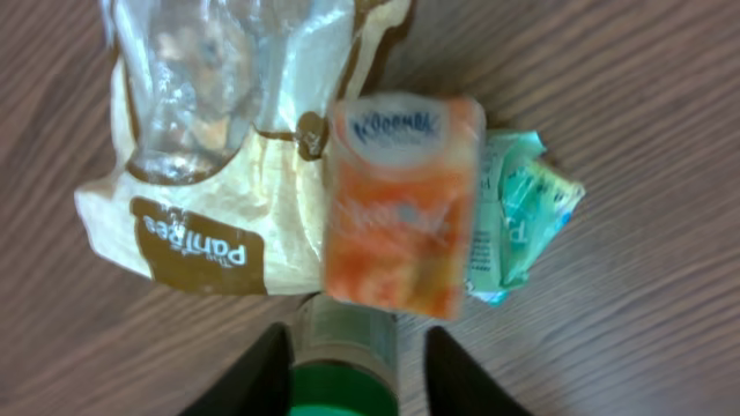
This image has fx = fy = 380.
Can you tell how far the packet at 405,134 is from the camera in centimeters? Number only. 13.2
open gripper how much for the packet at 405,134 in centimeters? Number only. 5.3
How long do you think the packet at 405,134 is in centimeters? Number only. 8.2
